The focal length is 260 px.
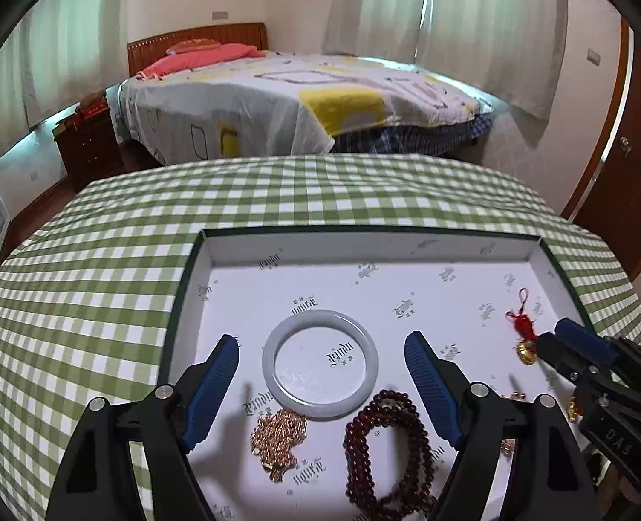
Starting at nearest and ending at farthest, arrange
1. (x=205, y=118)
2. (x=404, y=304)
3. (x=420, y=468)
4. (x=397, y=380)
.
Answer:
(x=420, y=468) < (x=397, y=380) < (x=404, y=304) < (x=205, y=118)

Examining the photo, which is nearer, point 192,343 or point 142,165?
point 192,343

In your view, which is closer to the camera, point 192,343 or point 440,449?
point 440,449

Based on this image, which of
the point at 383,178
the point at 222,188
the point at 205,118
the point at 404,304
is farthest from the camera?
the point at 205,118

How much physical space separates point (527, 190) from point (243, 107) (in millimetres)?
610

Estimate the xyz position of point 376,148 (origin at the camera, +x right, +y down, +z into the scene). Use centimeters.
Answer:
(12.3, -24.6, 52.8)

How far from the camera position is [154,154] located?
40.74 inches

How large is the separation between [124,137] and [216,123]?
1702 millimetres

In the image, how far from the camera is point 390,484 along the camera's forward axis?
0.098 meters

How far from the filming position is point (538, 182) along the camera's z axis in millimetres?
1142

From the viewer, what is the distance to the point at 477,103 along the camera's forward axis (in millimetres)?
1017

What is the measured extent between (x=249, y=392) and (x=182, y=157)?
890 millimetres

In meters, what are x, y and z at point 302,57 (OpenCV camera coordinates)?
(-0.111, -1.255, 1.257)

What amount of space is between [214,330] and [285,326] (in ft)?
0.160

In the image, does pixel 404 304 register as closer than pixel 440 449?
No

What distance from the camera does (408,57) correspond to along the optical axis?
123.5cm

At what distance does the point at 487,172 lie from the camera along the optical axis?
0.408 metres

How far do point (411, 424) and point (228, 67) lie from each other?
1.304 metres

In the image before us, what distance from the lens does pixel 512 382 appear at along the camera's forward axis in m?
0.139

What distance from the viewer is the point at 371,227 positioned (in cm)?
19.1

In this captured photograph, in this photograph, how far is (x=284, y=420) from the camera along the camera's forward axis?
0.121 meters

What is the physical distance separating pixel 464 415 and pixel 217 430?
0.414 feet

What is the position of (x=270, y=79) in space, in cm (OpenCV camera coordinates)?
(-11.3, -40.9, 48.1)
